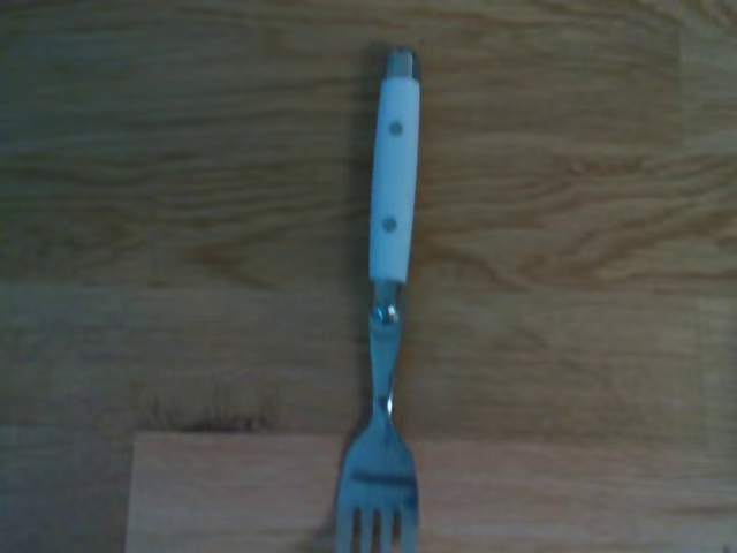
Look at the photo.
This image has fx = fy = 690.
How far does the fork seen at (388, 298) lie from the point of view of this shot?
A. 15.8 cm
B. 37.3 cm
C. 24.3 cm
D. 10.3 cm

C

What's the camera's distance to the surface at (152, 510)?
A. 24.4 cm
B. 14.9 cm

A

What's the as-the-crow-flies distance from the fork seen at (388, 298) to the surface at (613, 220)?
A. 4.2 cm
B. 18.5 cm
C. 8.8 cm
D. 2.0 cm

C

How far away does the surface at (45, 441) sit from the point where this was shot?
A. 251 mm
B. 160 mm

A

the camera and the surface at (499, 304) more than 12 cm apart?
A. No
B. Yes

B

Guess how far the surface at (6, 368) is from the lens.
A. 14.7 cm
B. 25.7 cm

B

